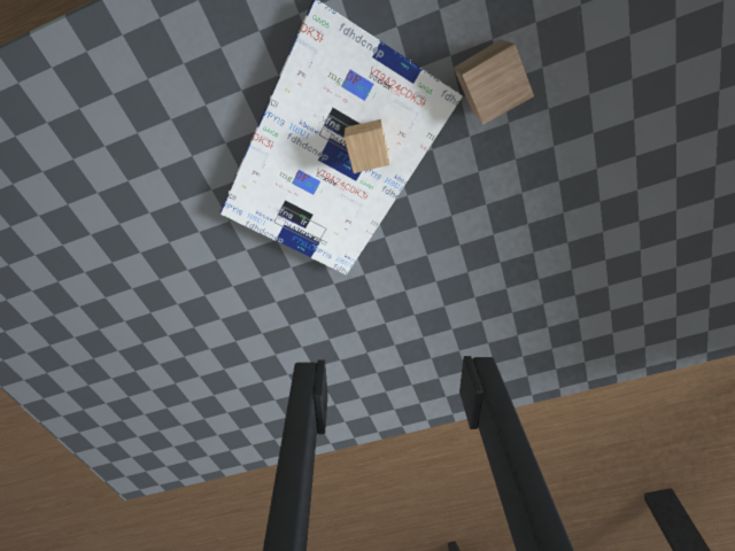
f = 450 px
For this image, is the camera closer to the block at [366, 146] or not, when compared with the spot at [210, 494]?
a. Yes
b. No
a. Yes
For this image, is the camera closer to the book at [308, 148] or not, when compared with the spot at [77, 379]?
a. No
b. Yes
b. Yes
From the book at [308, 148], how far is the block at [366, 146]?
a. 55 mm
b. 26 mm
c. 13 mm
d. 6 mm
a. 55 mm
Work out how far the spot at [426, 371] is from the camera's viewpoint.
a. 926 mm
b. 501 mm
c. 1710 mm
b. 501 mm
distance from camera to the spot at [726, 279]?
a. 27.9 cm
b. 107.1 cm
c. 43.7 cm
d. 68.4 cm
c. 43.7 cm
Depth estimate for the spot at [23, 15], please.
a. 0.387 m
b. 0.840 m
b. 0.840 m
